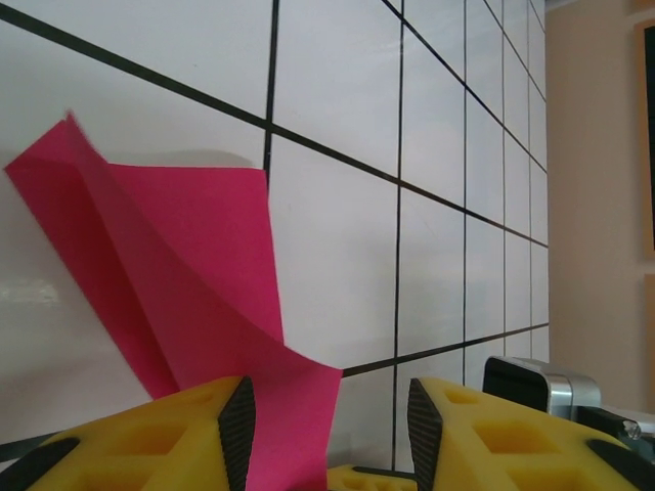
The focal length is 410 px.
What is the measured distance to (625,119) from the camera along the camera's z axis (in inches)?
21.53

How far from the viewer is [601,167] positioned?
1.827 ft

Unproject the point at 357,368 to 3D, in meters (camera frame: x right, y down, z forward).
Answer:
(0.016, 0.058, 0.196)

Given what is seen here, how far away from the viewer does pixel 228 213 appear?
138 millimetres

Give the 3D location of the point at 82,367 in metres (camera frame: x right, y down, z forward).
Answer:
(-0.063, 0.031, 0.103)

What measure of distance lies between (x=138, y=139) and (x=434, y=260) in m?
0.197

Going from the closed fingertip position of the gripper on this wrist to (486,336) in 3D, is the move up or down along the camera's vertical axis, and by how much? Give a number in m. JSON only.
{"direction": "down", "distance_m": 0.040}

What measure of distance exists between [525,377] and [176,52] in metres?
0.176

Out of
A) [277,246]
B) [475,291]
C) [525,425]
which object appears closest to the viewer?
[525,425]

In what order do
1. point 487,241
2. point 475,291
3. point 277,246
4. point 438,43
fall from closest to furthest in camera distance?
point 277,246
point 438,43
point 475,291
point 487,241

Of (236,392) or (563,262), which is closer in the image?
(236,392)

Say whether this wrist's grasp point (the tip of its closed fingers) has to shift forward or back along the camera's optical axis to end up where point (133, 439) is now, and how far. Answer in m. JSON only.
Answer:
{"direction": "back", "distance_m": 0.022}

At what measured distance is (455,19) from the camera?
0.306 m

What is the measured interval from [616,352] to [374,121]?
0.519 m

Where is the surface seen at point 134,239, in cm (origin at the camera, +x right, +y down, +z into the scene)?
(-5.3, -0.2, 11.1)

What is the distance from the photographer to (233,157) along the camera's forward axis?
0.466 feet

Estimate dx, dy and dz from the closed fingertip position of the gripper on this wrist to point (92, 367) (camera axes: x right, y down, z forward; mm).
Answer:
(-62, -3, 11)

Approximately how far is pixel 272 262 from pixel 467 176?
21.6 centimetres

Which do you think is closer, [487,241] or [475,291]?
[475,291]

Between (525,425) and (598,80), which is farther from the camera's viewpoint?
(598,80)

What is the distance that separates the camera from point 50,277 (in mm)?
98

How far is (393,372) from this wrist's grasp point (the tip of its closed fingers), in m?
0.136

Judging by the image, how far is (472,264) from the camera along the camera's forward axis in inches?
12.46

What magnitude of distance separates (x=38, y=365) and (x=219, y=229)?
0.203 feet

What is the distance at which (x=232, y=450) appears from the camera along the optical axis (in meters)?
0.083

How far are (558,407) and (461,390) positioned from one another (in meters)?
0.092

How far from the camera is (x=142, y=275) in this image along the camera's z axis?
113mm
